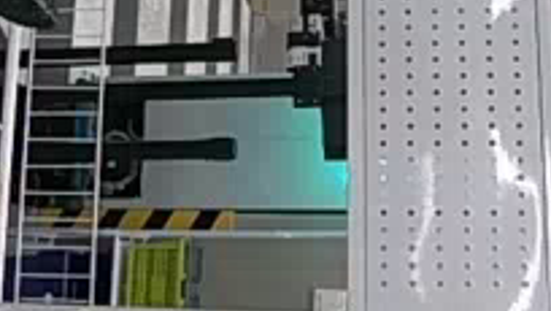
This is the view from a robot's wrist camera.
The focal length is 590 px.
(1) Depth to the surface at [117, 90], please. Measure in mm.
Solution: 1592 mm
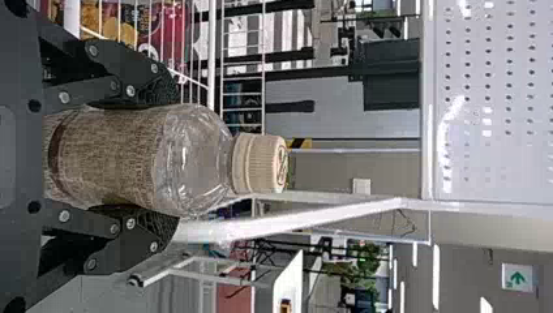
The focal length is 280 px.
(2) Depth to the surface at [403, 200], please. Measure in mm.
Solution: 408 mm
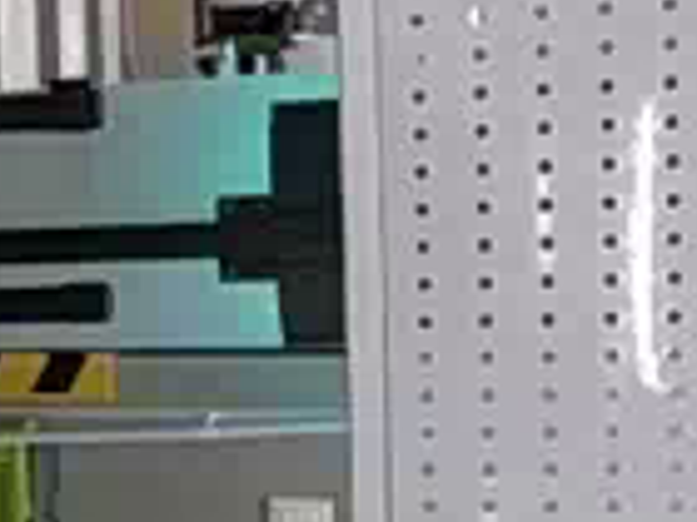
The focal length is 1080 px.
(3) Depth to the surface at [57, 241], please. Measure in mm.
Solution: 1380 mm
